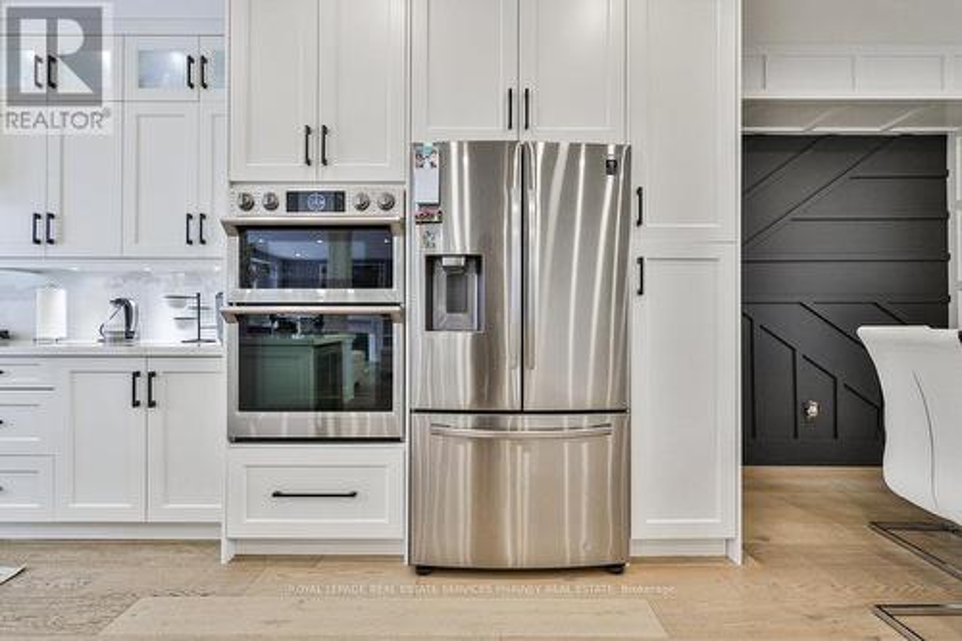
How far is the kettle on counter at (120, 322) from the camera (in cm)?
316.9
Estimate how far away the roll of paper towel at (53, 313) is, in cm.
315.4
